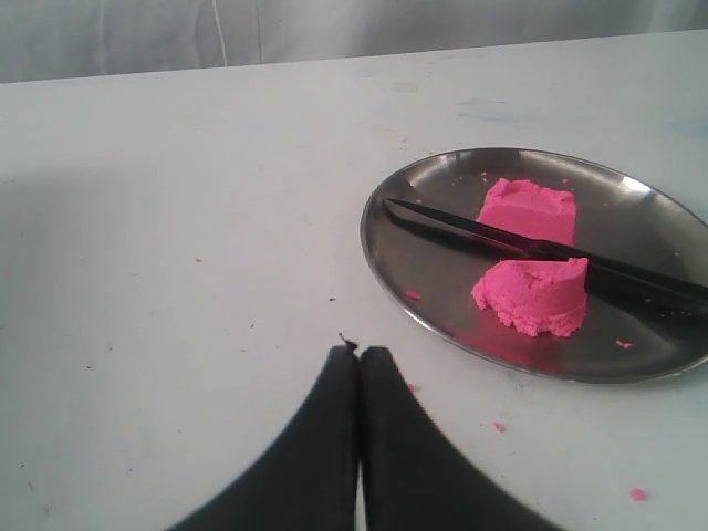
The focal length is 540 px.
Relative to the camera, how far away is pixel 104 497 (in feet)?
0.81

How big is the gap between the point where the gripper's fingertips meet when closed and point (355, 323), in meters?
0.22

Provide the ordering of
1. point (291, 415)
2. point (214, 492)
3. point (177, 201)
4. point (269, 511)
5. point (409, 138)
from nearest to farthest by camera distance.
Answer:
point (269, 511), point (214, 492), point (291, 415), point (177, 201), point (409, 138)

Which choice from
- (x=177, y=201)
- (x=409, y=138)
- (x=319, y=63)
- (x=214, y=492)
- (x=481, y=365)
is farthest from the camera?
(x=319, y=63)

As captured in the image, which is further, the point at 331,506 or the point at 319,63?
the point at 319,63

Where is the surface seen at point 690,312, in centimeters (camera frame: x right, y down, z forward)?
(21.5, 4.6, 35.1)

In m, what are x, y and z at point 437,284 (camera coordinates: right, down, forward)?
(0.057, 0.030, 0.371)

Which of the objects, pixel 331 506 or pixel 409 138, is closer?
pixel 331 506

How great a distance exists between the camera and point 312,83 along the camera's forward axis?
2.109 feet

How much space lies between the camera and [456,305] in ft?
1.17

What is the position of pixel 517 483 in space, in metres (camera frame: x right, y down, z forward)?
(0.077, 0.115, 0.260)

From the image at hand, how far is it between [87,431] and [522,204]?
0.31m

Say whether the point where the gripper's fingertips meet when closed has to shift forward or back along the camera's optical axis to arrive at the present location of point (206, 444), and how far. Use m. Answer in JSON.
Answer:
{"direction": "forward", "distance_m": 0.150}

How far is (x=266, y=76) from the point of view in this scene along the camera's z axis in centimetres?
65.4

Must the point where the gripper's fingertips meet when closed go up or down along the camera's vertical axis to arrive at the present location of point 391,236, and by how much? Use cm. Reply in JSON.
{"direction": "up", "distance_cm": 3.5}

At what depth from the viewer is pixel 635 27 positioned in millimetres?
873

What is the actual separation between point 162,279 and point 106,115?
0.28 m

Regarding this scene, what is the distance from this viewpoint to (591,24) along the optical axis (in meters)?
0.85

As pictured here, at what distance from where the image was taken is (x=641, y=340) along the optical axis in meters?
0.34

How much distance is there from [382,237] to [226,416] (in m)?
0.18

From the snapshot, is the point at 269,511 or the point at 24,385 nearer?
the point at 269,511

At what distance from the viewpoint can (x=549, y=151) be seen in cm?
53.8

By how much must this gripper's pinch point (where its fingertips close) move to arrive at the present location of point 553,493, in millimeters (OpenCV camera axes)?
(92, 86, 137)

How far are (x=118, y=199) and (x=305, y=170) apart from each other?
15.6 centimetres

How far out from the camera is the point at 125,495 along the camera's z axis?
24.8 cm

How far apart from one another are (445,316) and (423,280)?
36 mm

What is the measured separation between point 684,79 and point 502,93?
0.843 ft
